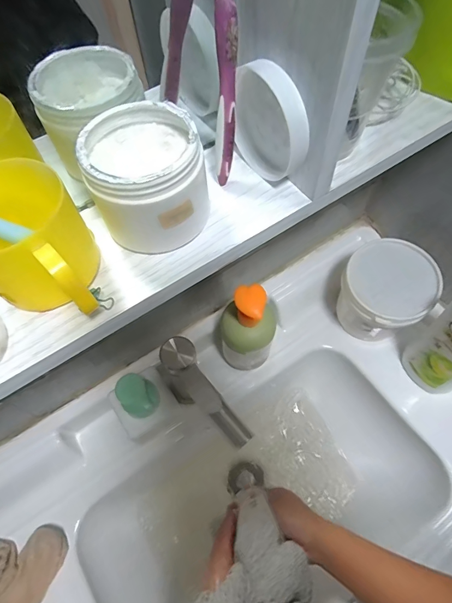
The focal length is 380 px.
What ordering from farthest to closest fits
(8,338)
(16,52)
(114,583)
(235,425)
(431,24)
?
(16,52) > (114,583) > (235,425) > (431,24) > (8,338)

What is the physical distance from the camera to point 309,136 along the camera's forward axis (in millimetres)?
254

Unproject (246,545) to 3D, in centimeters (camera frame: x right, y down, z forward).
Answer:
(2.0, 24.4, 37.9)

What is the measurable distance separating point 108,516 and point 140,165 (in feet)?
1.672

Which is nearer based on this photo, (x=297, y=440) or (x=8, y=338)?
(x=8, y=338)

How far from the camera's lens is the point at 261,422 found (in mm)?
668

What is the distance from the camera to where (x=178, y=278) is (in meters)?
0.267

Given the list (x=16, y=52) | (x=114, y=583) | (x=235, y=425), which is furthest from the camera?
(x=16, y=52)

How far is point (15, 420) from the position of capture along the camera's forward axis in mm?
483

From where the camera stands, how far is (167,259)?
0.274 m

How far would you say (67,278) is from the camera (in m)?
0.202

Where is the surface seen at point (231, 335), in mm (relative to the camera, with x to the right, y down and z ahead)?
(7, 44, 493)

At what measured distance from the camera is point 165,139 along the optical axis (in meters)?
0.259

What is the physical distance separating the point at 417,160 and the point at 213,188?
35.7cm

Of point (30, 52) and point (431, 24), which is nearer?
point (431, 24)

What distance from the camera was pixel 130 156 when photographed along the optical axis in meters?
0.258

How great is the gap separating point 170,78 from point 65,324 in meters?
0.206

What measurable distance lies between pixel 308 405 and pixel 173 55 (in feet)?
1.824

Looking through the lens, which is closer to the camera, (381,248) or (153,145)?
(153,145)

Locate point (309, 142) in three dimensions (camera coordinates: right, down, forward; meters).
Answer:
(0.056, -0.107, 0.256)

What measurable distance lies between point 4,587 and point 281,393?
465 mm

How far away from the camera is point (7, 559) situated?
0.474 metres

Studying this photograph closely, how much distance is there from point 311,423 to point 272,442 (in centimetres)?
7.5
